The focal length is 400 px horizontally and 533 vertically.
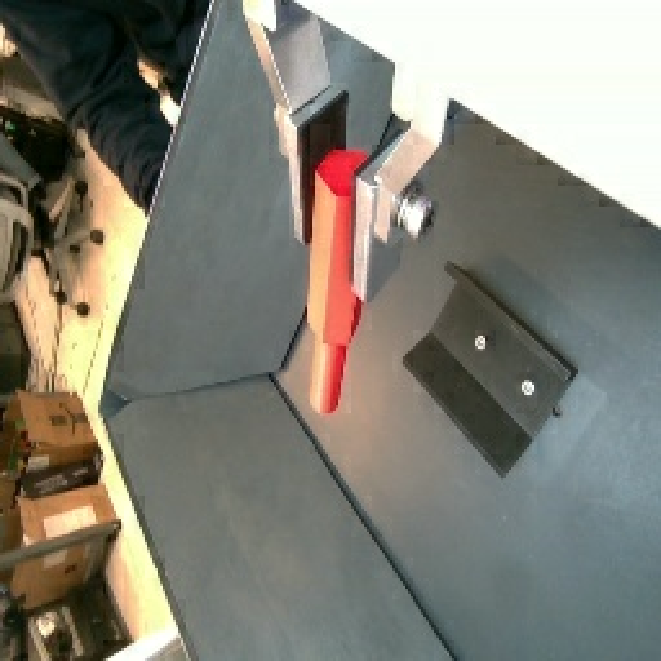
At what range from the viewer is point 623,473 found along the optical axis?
0.32m

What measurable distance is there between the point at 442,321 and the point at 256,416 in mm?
256

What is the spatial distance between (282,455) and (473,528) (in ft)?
0.74

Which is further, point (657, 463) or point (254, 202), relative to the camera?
point (254, 202)

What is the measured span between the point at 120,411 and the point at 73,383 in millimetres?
2645

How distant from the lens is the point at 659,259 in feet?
1.00

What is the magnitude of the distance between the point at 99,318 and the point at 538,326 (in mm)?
2704

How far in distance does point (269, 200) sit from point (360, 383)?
0.19 metres

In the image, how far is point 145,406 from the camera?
0.55 m

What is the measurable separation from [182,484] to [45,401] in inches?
102.19

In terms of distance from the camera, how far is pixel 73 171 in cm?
277.2

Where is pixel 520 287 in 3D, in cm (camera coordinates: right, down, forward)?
(17.9, -2.9, 36.5)

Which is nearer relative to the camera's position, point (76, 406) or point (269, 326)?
point (269, 326)

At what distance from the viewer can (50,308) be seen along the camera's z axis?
3.00m

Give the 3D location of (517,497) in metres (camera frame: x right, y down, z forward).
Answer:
(0.176, 0.113, 0.361)

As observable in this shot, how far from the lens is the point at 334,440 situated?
0.49 metres

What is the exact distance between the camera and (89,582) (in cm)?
228.8

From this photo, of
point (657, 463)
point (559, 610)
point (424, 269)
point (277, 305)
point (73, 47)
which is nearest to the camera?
point (657, 463)

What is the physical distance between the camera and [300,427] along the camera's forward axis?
0.51 meters

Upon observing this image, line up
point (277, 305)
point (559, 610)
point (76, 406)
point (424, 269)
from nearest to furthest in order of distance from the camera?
point (559, 610) < point (424, 269) < point (277, 305) < point (76, 406)

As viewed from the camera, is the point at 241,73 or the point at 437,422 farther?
the point at 241,73

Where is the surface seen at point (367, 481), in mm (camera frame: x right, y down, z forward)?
(51, 129, 458)

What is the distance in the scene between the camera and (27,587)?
2.03m
